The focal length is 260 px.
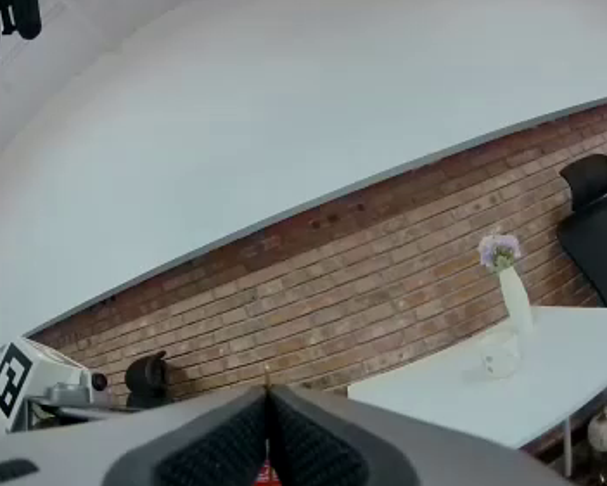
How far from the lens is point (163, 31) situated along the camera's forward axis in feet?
4.195

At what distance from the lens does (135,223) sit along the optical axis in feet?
3.367

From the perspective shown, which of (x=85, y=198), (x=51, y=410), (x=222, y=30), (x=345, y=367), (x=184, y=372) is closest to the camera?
(x=51, y=410)

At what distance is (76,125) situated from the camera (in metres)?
1.240

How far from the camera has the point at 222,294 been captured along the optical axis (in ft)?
3.495

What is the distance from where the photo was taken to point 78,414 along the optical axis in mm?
133

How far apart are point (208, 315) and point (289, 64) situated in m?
1.186

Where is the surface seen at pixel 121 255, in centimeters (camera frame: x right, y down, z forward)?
(-81.7, 4.8, 101.1)

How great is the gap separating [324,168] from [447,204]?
0.524m

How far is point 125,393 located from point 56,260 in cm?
83.5

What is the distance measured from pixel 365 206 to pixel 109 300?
135.1 centimetres

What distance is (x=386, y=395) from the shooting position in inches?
29.00

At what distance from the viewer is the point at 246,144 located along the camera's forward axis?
101.6cm

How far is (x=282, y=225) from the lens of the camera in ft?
3.571

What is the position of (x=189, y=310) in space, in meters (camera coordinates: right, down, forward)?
(-0.507, 0.302, 1.071)

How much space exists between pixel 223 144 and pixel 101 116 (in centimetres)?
94.2

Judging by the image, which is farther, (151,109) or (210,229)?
(151,109)

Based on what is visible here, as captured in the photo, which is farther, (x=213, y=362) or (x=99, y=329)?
(x=99, y=329)

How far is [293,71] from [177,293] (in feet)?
3.722

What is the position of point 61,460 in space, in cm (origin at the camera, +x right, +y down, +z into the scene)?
(-5.2, 4.8, 3.2)

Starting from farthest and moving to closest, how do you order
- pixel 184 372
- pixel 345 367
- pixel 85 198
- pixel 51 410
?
pixel 85 198 → pixel 184 372 → pixel 345 367 → pixel 51 410

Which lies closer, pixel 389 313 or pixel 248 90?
pixel 389 313

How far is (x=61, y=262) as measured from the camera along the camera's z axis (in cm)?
106.2
